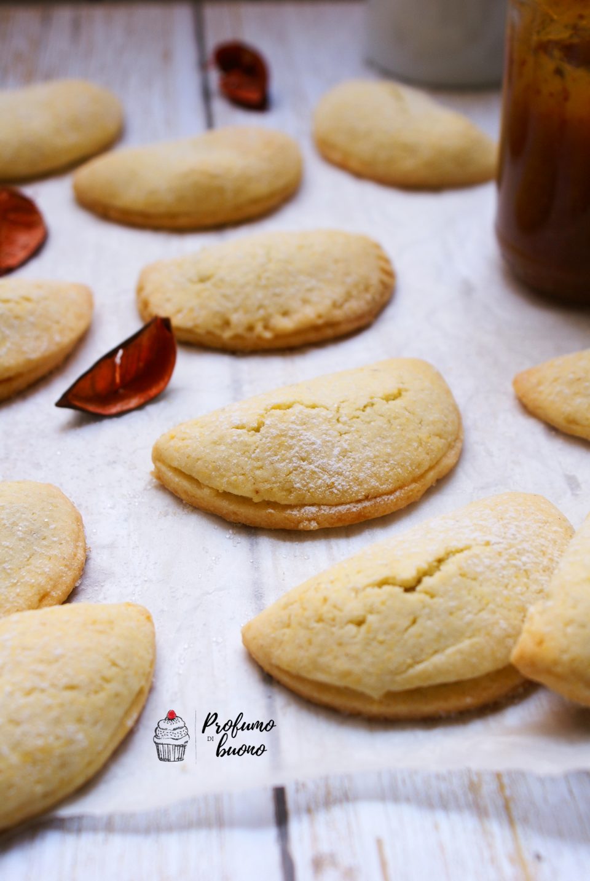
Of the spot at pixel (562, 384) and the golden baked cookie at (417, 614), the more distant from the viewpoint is the spot at pixel (562, 384).
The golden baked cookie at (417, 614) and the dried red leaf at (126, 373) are 5.6 in apart.
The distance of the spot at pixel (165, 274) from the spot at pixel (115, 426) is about 2.7 in.
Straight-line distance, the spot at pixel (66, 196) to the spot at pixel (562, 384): 9.1 in.
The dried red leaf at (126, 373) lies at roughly 15.9 in from the camera.
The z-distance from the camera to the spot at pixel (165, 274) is 17.2 in.
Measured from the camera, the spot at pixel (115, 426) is 15.5 in away.
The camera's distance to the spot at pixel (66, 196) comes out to 20.2 in.
